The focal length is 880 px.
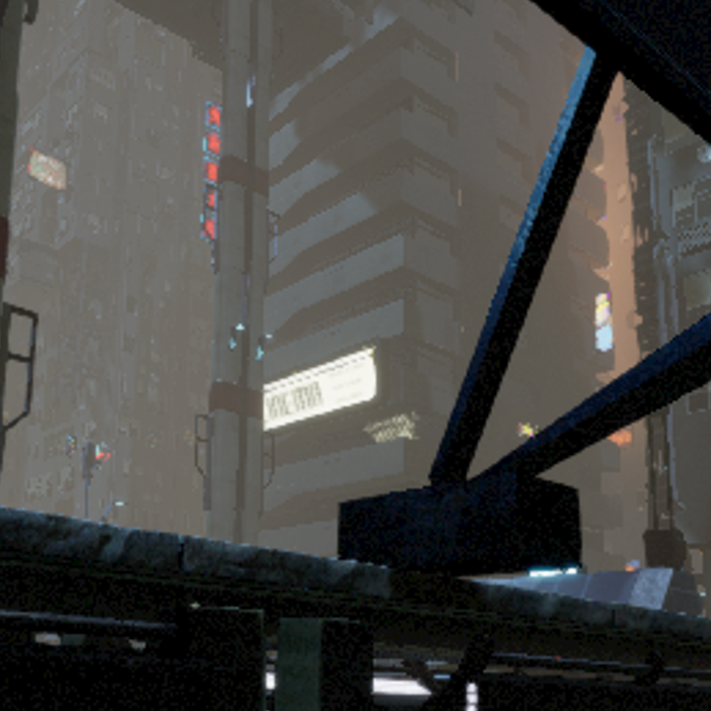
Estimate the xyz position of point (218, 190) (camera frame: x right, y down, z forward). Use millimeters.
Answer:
(-5420, -6047, 34442)

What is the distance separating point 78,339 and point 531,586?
47.2m

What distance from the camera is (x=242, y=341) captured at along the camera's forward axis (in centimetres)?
3294

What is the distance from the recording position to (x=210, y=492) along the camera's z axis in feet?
99.6

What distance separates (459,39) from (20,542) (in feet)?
157

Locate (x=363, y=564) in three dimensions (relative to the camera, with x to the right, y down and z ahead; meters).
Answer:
(0.02, 0.75, 3.15)

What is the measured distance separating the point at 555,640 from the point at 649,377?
16.2 ft

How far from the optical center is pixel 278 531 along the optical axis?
40.6 metres

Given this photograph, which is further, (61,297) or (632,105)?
(61,297)

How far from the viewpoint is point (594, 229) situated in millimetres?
53153

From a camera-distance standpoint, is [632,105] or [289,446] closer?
[632,105]

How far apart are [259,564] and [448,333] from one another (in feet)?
126

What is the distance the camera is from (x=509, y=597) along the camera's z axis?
147 inches

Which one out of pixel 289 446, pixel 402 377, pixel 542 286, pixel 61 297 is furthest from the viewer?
pixel 61 297

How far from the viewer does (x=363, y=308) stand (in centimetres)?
4264

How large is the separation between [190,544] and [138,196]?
66283 millimetres

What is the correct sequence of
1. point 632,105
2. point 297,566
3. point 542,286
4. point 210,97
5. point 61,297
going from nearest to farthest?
point 297,566 → point 632,105 → point 542,286 → point 61,297 → point 210,97

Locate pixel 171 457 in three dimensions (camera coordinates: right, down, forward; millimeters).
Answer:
(-13523, 7469, 62934)

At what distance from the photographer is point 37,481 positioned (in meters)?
64.5

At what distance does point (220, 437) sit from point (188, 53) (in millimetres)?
52412

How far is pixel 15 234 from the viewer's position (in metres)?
70.3

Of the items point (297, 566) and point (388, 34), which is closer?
point (297, 566)

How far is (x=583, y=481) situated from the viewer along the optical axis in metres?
47.5
